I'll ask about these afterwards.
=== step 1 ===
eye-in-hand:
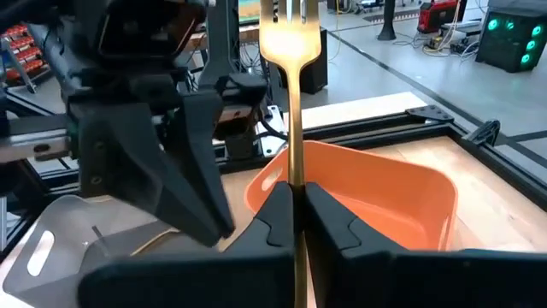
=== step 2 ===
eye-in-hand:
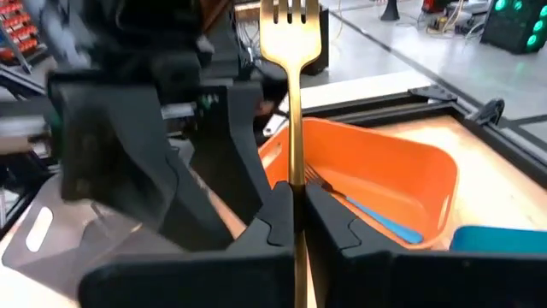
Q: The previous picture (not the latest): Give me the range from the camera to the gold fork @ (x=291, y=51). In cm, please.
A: 10.9 cm.
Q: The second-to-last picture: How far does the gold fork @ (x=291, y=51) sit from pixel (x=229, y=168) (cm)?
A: 38.5 cm.
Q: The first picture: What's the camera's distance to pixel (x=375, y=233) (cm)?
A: 6.7 cm.
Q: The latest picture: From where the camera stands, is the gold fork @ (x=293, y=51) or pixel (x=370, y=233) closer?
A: Pixel (x=370, y=233).
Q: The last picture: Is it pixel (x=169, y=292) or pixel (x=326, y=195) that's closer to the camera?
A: Pixel (x=169, y=292).
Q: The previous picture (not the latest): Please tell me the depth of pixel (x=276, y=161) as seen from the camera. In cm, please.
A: 36.3 cm.
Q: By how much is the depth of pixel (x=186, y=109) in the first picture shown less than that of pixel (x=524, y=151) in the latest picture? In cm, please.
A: 21.1 cm.
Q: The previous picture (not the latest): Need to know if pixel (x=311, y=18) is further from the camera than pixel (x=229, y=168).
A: No.
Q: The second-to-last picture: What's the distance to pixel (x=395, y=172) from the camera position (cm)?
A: 33.8 cm.
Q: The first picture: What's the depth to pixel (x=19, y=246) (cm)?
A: 40.0 cm.
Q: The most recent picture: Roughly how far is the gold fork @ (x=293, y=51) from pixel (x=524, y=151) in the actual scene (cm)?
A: 41.8 cm.
